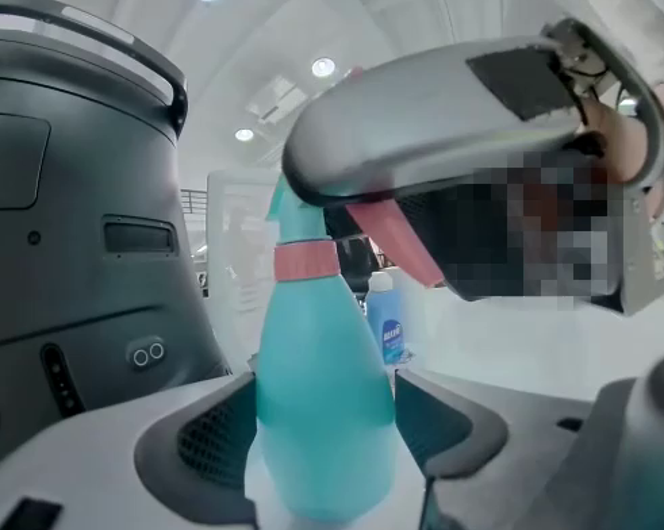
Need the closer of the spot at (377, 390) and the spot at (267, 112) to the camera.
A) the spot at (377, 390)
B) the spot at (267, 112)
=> A
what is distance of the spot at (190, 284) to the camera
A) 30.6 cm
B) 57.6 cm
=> A
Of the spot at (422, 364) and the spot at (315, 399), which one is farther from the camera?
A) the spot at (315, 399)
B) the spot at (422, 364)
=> B
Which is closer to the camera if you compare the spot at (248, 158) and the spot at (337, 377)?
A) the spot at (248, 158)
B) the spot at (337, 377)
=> B
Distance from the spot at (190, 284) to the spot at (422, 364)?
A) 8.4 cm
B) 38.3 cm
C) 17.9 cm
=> B
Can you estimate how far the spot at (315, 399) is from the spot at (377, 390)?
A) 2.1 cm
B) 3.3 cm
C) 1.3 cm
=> B
